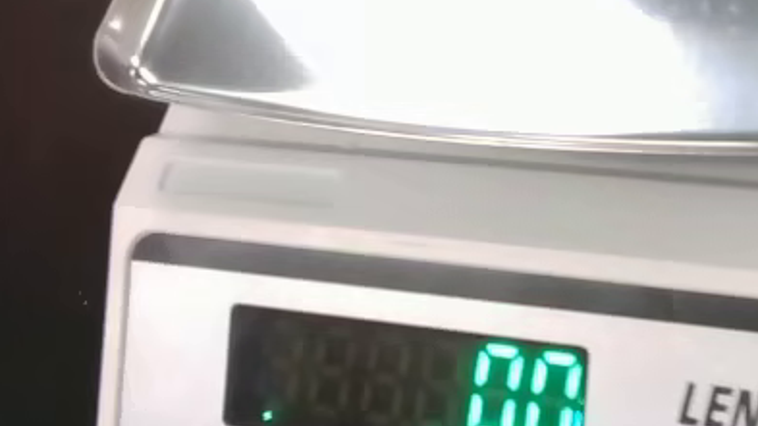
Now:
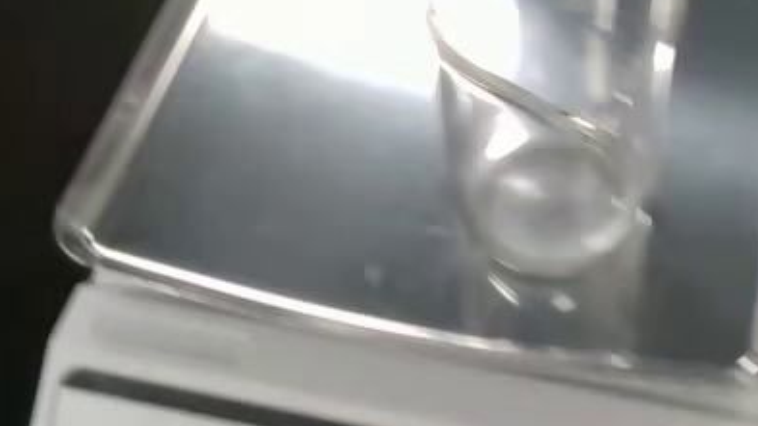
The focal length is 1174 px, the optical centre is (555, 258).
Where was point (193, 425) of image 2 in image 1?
[290, 292]
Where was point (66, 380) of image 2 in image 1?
[138, 251]
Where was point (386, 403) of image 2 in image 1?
[521, 240]
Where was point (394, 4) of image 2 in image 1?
out of view
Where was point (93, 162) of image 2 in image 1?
out of view
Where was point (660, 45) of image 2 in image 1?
out of view
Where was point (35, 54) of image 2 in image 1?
out of view
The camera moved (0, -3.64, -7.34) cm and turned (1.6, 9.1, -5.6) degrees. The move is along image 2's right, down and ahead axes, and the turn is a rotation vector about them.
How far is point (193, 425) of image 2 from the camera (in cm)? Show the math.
Match in image 1: (290, 292)
Lens distortion: small
With the camera's turn undone = (290, 292) rotated by (-1.6, -9.1, 5.6) degrees = (81, 291)
Shift in y = 291 - 425 = -134 px
Pixels from centre = 291 - 258 = 33 px
Depth = (focal length * move down - pixels from centre * move ahead) / shift = (1174 * (-3.64) - 33 * (-7.34)) / (-134) = (-4273.36 - (-242.22)) / (-134) = -4031.14 / (-134) = 30.1 cm
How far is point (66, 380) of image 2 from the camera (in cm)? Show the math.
Match in image 1: (138, 251)
Lens distortion: small
With the camera's turn undone = (138, 251) rotated by (-1.6, -9.1, 5.6) degrees = (-85, 231)
Shift in x = -85 - 66 = -151 px
Pixels from centre = -85 - 555 = -640 px
Depth = (focal length * move right - pixels from centre * move ahead) / shift = (1174 * 0 - (-640) * (-7.34)) / (-151) = (0 - 4697.6) / (-151) = -4697.6 / (-151) = 31.1 cm
